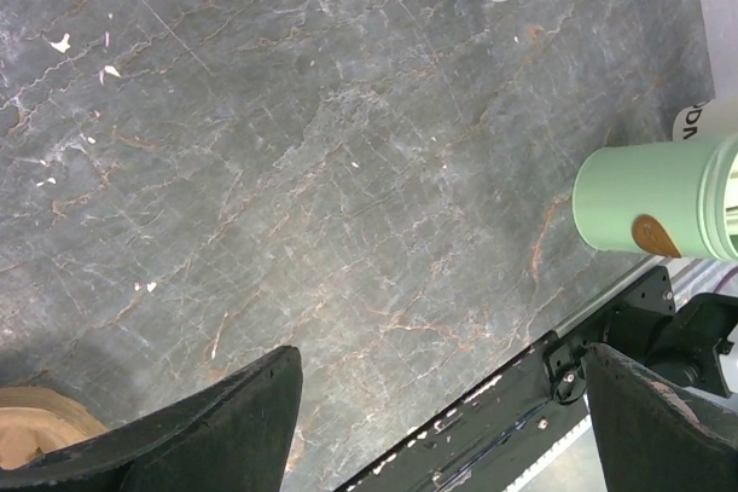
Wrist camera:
quick check: the cup at pixel (648, 200) left or right of the tool tip
a. right
b. left
=> a. right
How much does the wrist need to advance for the fingertips to be even with the cup at pixel (648, 200)?
a. 0.262 m
b. 0.519 m
=> a. 0.262 m
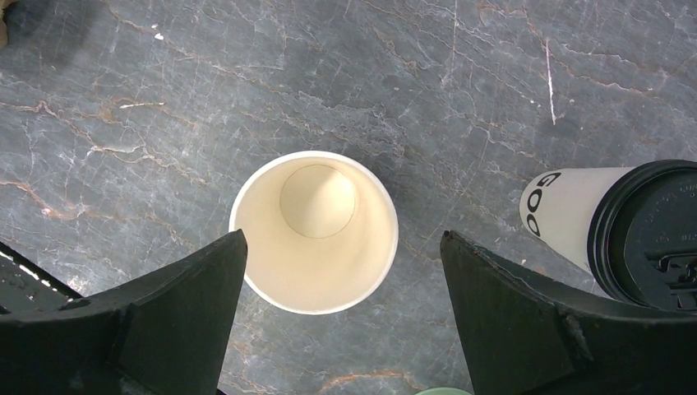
quick check: the black lid left or right of the tool tip
a. left
b. right
=> b. right
How much does the wrist need to advance for the fingertips to be even with the lidless white cup at pixel (313, 214)?
a. 0.052 m
b. 0.094 m
c. 0.171 m
d. 0.311 m
=> b. 0.094 m
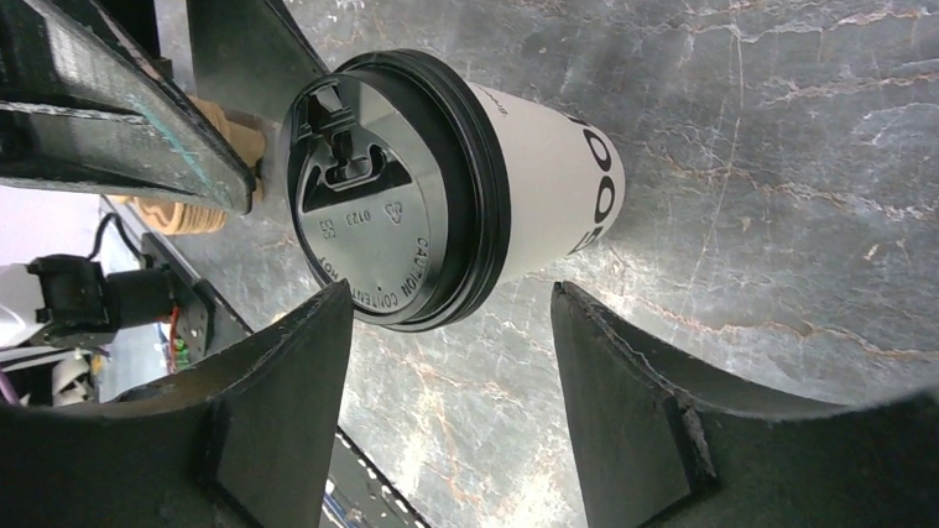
How much does the wrist need to advance for the fingertips to be even with the cup in metres?
=> 0.018 m.
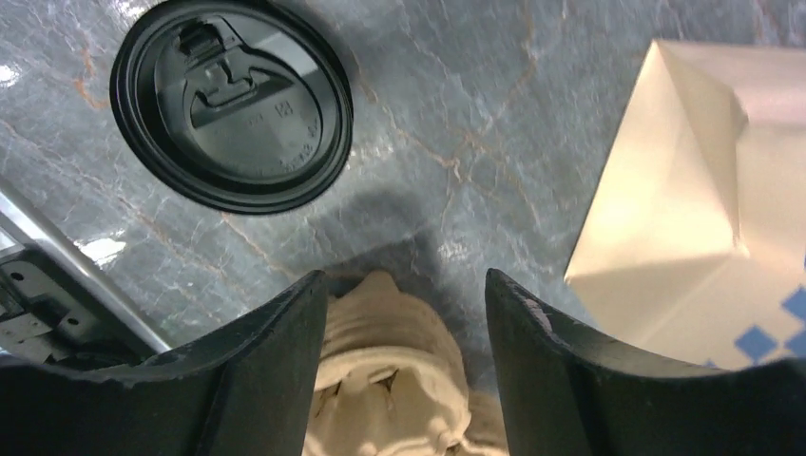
How much does the wrist need to advance for the fingertips to be even with the black lid?
a. 0.050 m
b. 0.106 m
c. 0.073 m
d. 0.034 m
=> c. 0.073 m
